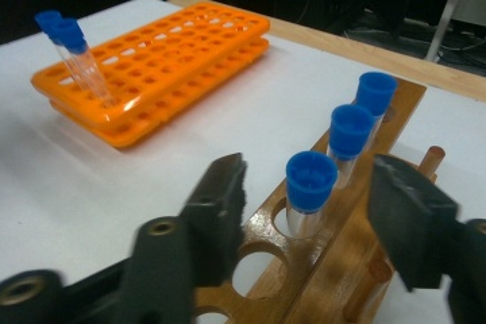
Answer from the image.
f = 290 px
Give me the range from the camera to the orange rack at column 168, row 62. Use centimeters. around 29.7 cm
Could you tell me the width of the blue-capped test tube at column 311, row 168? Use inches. around 0.6 in
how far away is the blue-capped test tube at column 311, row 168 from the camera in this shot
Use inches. around 3.9 in
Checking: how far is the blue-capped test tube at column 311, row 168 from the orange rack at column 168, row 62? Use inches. around 10.0 in
